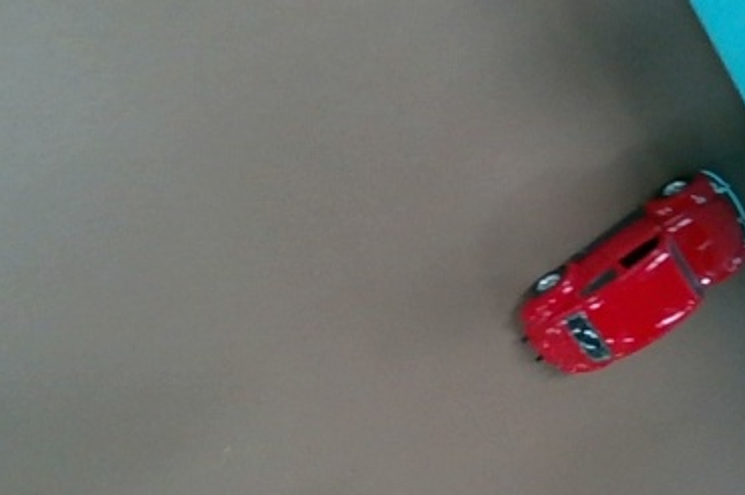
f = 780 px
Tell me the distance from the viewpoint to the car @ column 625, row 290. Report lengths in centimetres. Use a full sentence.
The range from the camera to the car @ column 625, row 290 is 32.2 cm.
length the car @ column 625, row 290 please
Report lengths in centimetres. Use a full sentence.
The estimated length of the car @ column 625, row 290 is 11.1 cm.
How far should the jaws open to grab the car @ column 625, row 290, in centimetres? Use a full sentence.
The width of the car @ column 625, row 290 is 5.0 cm.
